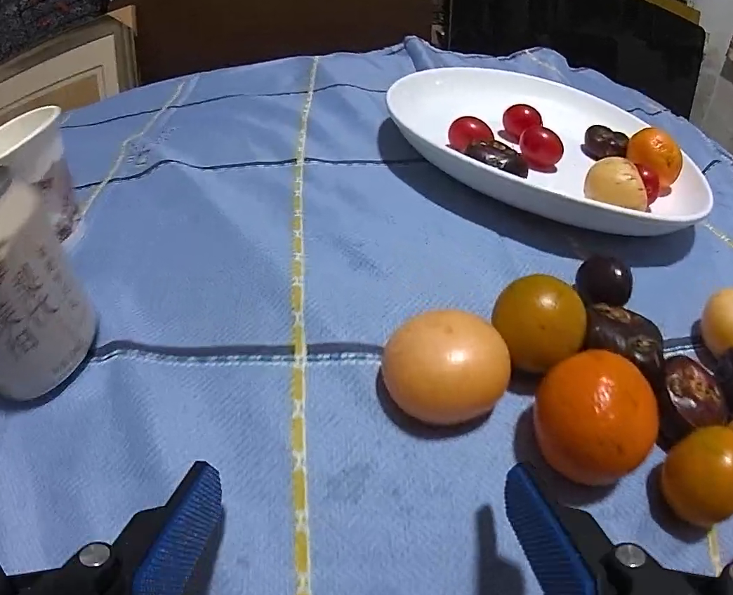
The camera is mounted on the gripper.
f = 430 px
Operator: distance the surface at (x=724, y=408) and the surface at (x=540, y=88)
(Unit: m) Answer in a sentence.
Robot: The real-world distance between the surface at (x=724, y=408) and the surface at (x=540, y=88) is approximately 0.348 metres.
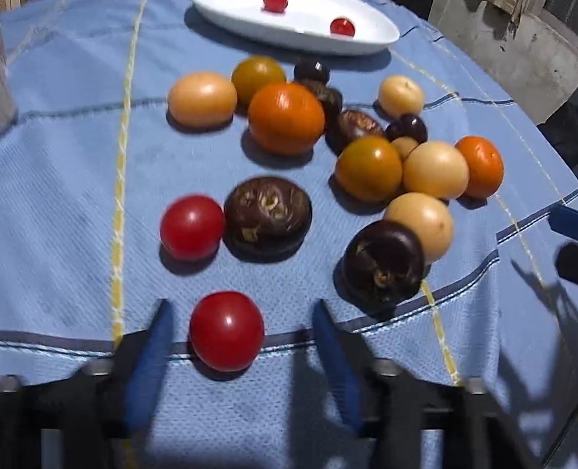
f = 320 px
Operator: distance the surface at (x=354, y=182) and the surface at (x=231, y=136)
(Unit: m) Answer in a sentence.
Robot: The real-world distance between the surface at (x=354, y=182) and the surface at (x=231, y=136) is approximately 0.084 metres.
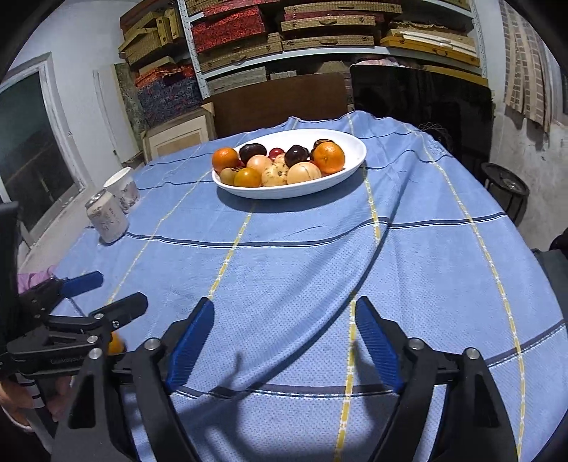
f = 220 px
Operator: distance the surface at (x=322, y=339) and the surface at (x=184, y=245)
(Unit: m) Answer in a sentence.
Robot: The real-world distance between the surface at (x=322, y=339) and the surface at (x=184, y=245) is approximately 0.209 metres.
